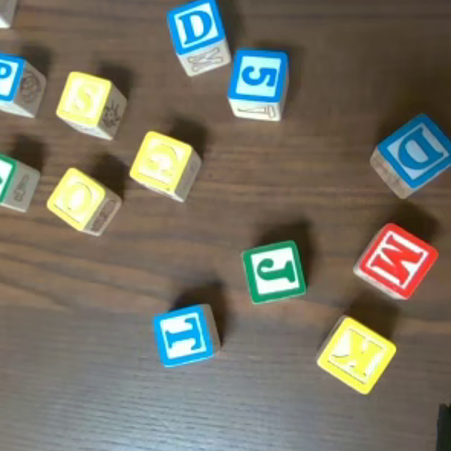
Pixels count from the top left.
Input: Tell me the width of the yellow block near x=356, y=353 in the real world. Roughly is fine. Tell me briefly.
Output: 3 centimetres wide.
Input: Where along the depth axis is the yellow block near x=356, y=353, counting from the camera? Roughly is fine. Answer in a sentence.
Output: I'd estimate 26 centimetres.
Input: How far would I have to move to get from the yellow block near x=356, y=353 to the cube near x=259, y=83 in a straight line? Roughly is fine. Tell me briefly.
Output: Roughly 16 centimetres in a straight line.
